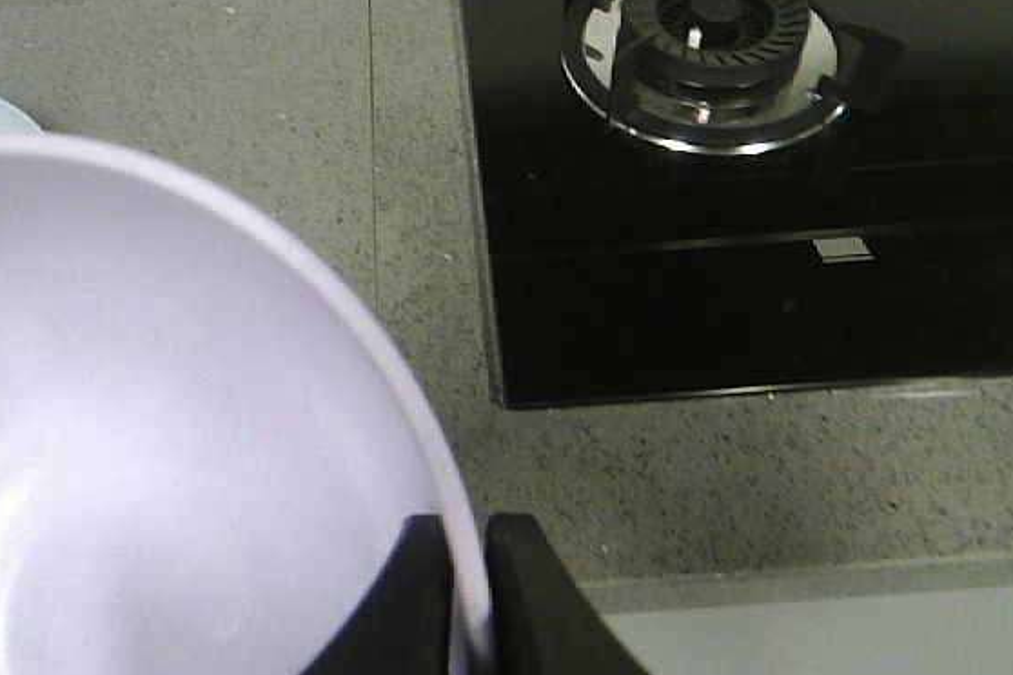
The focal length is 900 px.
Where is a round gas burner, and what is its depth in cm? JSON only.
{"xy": [705, 57], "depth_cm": 50.6}
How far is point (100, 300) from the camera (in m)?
0.15
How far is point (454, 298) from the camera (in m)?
0.44
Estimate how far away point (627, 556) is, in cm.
37.5
